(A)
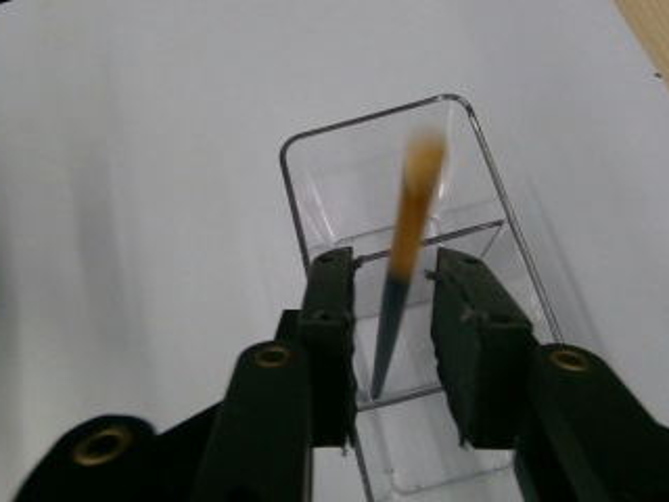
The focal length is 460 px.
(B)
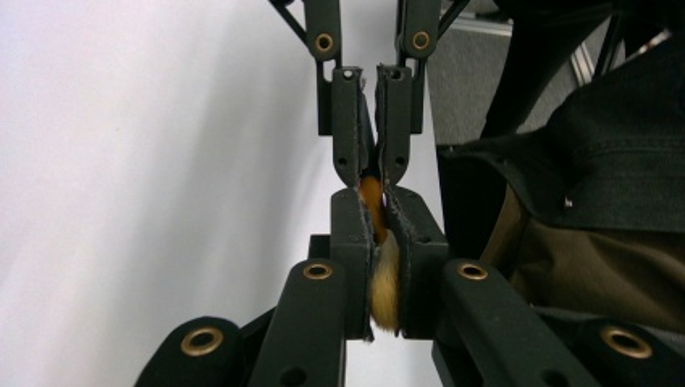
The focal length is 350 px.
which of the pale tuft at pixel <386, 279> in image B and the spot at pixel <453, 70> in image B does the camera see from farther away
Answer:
the spot at pixel <453, 70> in image B
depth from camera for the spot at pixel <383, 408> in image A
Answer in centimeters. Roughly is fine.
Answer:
21 centimetres
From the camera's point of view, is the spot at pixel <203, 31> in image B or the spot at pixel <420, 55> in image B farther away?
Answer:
the spot at pixel <203, 31> in image B
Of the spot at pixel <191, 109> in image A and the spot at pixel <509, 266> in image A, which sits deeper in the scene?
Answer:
the spot at pixel <191, 109> in image A
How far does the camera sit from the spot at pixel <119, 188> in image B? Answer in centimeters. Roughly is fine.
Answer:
23 centimetres
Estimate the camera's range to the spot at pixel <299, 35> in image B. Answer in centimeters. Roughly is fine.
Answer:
11 centimetres
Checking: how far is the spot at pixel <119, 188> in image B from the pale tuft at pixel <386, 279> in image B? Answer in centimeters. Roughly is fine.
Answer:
22 centimetres
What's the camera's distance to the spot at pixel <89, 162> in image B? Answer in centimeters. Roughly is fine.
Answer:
23 centimetres
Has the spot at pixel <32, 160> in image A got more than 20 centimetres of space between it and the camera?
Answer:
yes
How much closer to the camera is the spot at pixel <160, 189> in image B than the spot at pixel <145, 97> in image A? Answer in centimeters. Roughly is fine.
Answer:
5 centimetres
